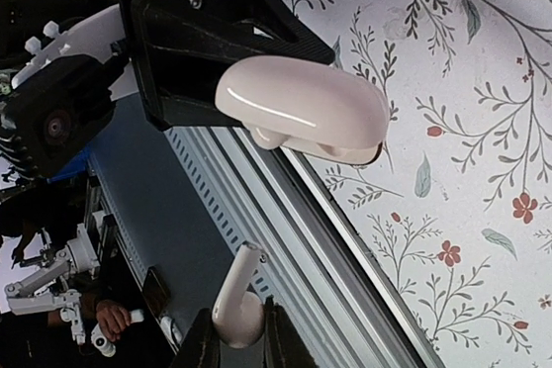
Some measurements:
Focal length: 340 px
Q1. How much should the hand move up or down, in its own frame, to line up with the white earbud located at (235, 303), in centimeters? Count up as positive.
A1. 1.6

